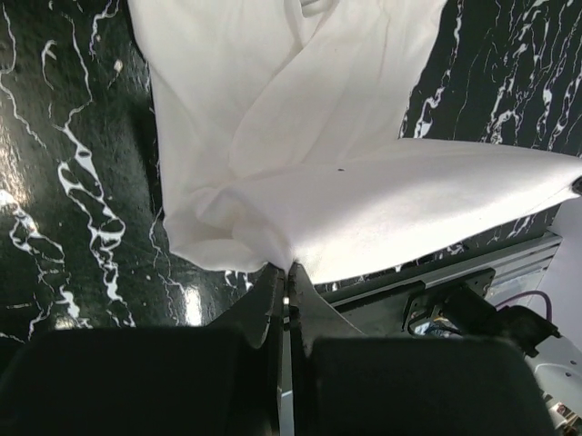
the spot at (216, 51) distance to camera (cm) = 24.8
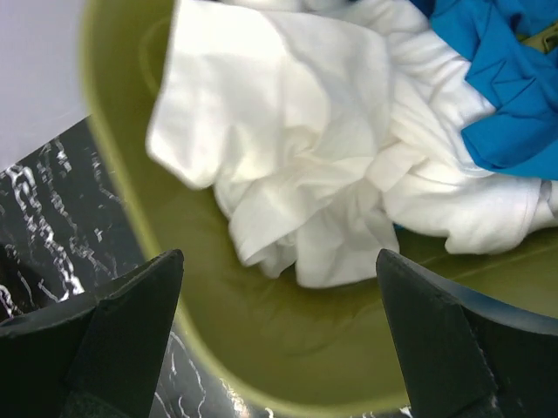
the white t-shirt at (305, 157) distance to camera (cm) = 21.8
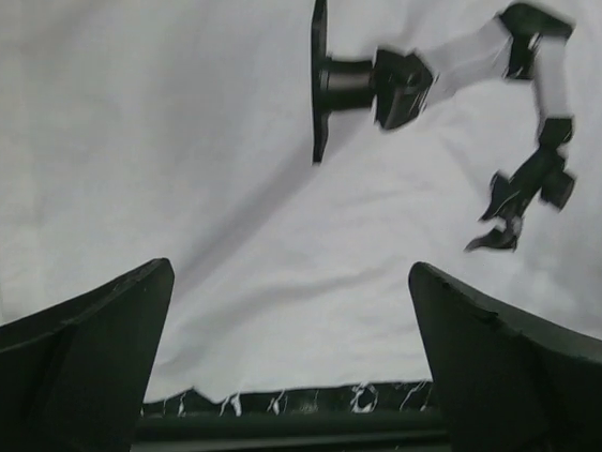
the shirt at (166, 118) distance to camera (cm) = 26.4
